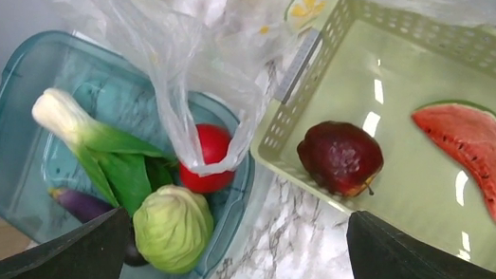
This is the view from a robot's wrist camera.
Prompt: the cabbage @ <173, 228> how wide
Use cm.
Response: Approximately 8.7 centimeters.

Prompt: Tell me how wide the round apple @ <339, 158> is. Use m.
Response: Approximately 0.084 meters.

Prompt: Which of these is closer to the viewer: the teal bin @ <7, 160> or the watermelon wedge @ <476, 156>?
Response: It's the watermelon wedge.

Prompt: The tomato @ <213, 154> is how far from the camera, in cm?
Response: Roughly 40.9 centimeters from the viewpoint.

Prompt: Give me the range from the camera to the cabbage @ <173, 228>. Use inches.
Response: 15.4 inches, roughly.

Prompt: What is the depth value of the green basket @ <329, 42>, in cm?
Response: About 40.8 centimeters.

